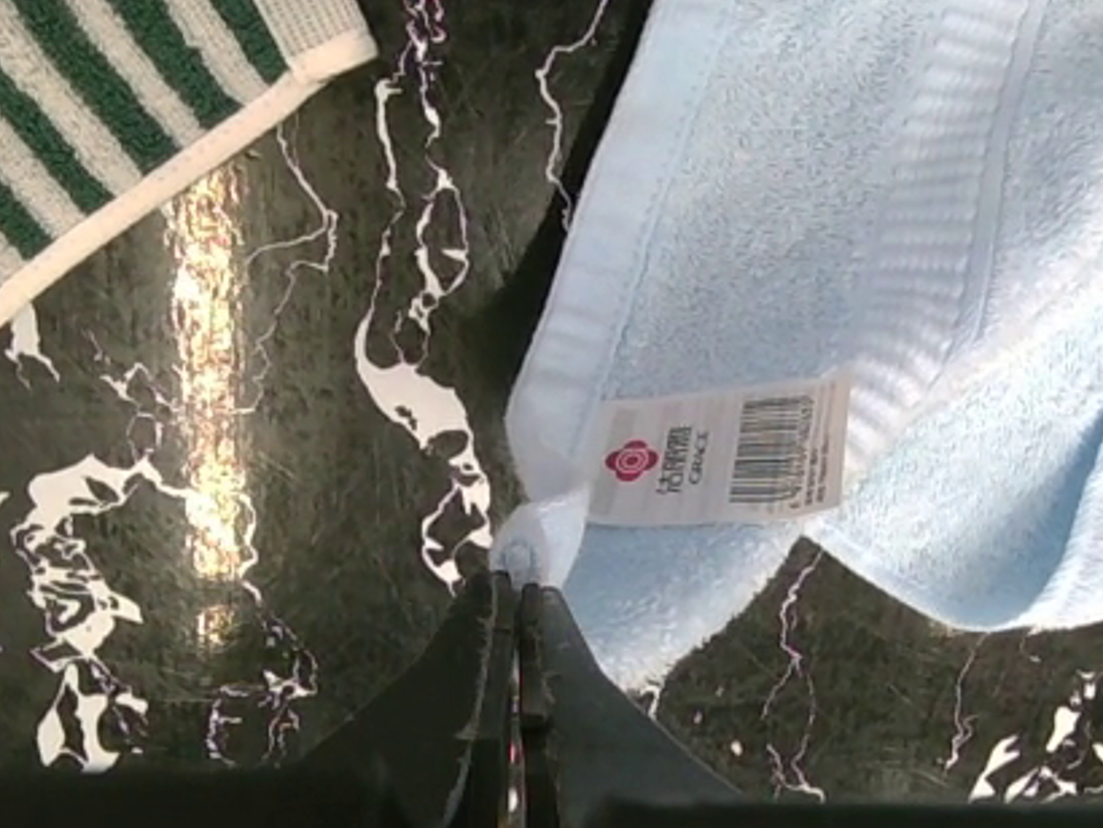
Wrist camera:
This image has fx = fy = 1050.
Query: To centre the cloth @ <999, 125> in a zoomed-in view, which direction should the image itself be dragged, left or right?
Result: Left.
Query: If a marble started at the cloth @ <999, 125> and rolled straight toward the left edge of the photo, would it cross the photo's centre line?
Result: Yes.
